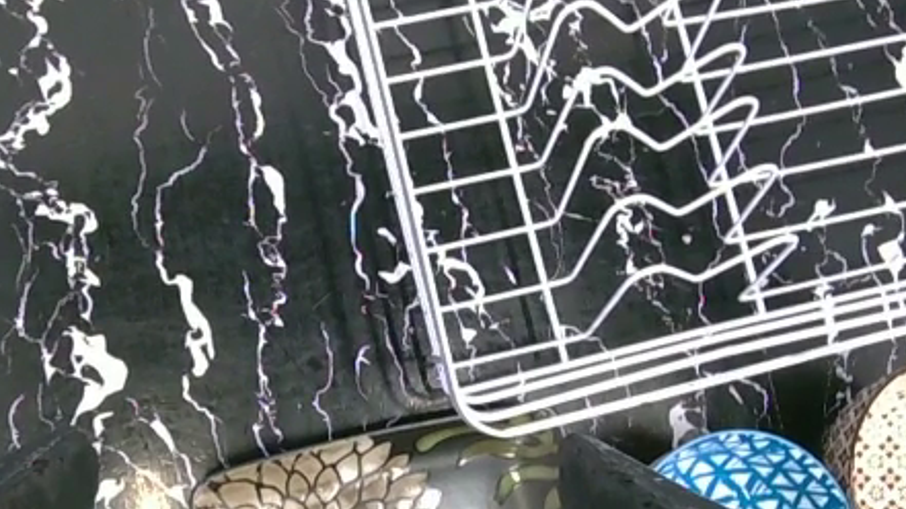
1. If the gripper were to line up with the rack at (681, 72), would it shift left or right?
right
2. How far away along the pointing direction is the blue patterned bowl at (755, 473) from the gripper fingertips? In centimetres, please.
approx. 11.4 cm
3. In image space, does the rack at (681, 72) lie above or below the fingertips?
above
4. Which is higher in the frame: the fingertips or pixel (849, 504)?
the fingertips
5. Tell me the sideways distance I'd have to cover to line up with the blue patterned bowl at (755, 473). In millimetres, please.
right by 198 mm
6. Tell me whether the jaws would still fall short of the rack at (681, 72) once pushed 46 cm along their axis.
no
